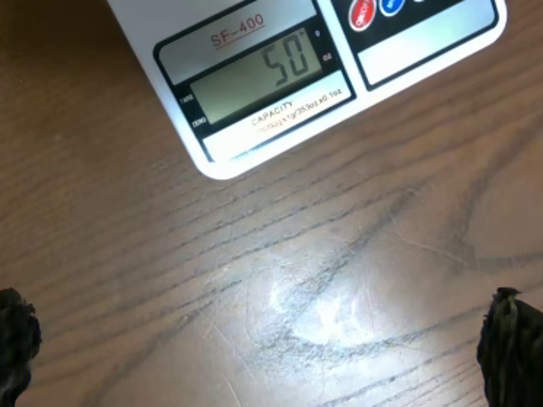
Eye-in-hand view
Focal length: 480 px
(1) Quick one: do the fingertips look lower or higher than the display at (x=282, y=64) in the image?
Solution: lower
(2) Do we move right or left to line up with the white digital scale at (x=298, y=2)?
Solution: right
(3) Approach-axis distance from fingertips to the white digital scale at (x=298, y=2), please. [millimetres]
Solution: approx. 124 millimetres
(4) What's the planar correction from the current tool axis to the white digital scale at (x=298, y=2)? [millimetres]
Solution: 13 millimetres to the right, then 45 millimetres up
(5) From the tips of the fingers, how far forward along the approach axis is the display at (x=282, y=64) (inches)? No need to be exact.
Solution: approx. 5 inches
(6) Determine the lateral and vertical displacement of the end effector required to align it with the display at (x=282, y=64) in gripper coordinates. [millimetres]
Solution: 7 millimetres to the right, then 22 millimetres up
